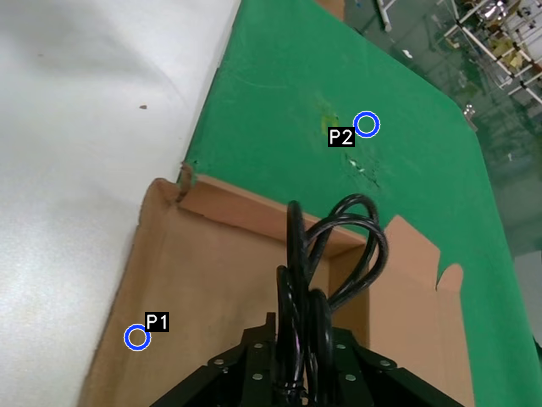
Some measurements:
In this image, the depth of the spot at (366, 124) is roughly 53 cm.
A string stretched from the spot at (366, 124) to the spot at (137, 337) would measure 44 cm.
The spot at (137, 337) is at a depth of 24 cm.
